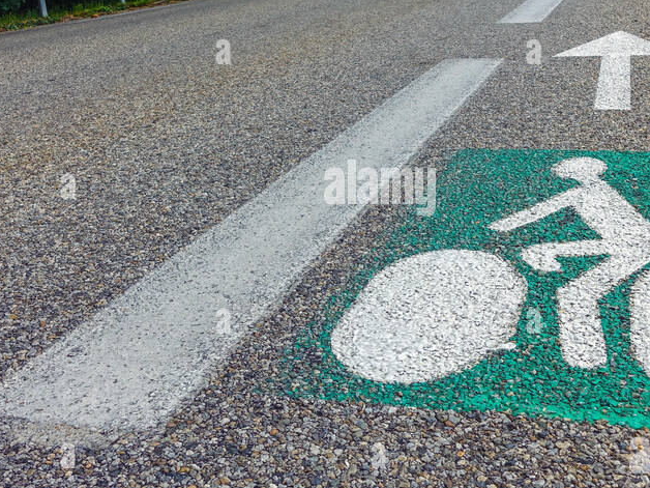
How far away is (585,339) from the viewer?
1.83 meters

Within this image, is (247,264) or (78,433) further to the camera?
(247,264)

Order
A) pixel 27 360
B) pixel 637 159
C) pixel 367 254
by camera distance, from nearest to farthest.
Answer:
pixel 27 360
pixel 367 254
pixel 637 159

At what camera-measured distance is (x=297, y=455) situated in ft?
5.08

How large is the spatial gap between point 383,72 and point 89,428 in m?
3.90

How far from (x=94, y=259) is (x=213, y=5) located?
8871mm

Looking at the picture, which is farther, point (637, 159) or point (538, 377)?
point (637, 159)

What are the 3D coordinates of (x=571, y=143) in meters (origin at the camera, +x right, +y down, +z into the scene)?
(1.17, -0.48, 3.30)

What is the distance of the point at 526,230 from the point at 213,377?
4.02ft

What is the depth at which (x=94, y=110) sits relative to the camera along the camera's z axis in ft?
15.3

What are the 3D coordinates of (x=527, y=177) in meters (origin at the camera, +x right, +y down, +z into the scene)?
(0.85, -0.28, 2.93)

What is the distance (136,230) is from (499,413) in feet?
5.52

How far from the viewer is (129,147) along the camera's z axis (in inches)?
151

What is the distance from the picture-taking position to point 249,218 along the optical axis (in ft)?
9.19

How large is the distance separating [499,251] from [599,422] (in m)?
0.88

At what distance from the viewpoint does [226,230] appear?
2707 mm

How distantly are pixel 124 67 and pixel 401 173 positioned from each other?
370cm

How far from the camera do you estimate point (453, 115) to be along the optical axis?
3.92 meters

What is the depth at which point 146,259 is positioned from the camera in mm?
2536

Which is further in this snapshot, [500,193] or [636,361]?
[500,193]

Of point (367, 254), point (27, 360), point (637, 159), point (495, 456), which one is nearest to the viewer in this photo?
point (495, 456)

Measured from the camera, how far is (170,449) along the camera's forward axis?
1.60m

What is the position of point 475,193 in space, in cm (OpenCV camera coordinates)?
(61, -20, 283)
